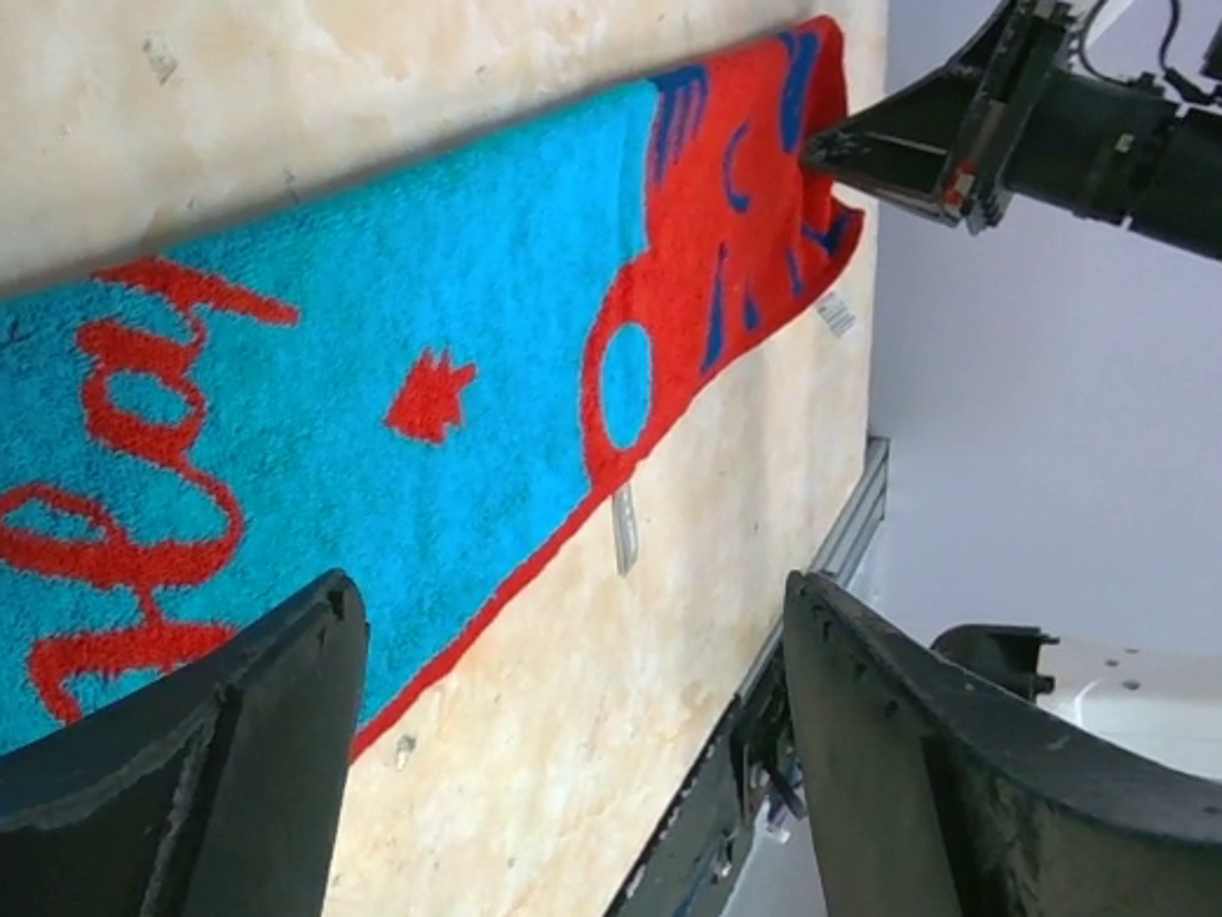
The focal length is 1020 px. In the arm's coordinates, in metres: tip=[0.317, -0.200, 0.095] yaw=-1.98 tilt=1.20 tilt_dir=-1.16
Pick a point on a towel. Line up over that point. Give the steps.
Towel: pixel (367, 385)
Where the gripper would land: (213, 546)
Offset right in the image ≈ 0.045 m
Offset up in the image ≈ 0.028 m
Image right, in the arm's axes = (cos(yaw), sin(yaw)) = (cos(-1.98), sin(-1.98)) = (-0.398, -0.917)
Image up, in the arm's axes = (-sin(yaw), cos(yaw)) = (0.917, -0.398)
Move = offset right * image right + offset up * image up = 0.045 * (-0.398, -0.917) + 0.028 * (0.917, -0.398) = (0.008, -0.052) m
Target = tip + move = (0.317, -0.200) + (0.008, -0.052) = (0.325, -0.252) m
Distance to move = sqrt(0.008^2 + (-0.052)^2) = 0.053 m
Lined up already (within 0.02 m)? 0.053 >= 0.02, so no
